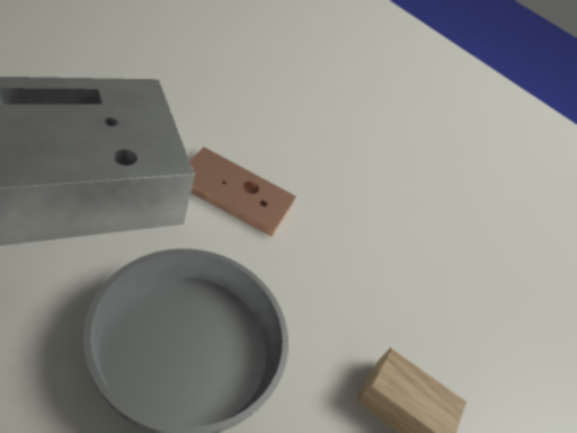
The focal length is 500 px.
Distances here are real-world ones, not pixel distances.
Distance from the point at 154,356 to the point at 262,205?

Approx. 0.182 meters

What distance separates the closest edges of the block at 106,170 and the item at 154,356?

Approx. 0.045 meters

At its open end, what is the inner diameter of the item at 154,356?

Approx. 0.129 meters

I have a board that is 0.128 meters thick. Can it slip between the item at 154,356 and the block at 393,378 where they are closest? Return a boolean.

False

